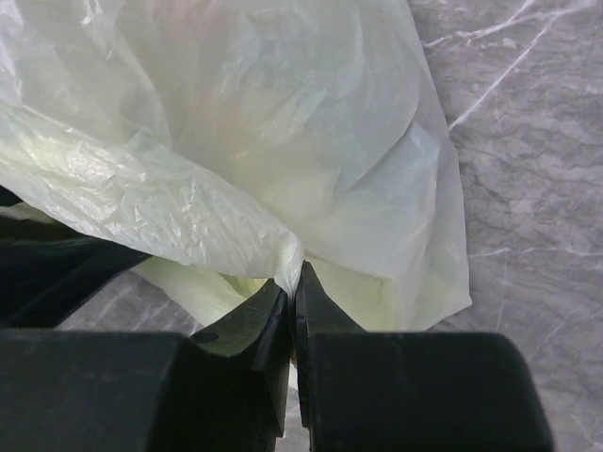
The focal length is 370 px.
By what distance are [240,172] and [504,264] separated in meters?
0.18

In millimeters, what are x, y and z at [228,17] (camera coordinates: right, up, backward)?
(-53, 136, -241)

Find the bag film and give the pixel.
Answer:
(236,141)

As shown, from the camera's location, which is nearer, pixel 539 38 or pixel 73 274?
pixel 73 274

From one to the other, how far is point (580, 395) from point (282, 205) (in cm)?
22.7

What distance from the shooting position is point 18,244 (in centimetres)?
15.1

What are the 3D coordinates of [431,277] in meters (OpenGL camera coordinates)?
(0.081, -0.035, -0.244)

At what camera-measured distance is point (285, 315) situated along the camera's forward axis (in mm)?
90

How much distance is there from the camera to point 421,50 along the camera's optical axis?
0.796 ft

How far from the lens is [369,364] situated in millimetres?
32

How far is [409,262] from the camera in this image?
23.4 centimetres

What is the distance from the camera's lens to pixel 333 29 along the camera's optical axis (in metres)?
0.24

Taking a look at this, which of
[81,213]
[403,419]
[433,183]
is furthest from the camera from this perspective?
[433,183]

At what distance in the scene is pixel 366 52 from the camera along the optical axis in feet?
0.78

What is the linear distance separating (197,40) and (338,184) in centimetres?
13.2

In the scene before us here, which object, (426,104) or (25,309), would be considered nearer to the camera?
(25,309)

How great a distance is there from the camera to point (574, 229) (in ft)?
0.77

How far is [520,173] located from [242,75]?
192mm
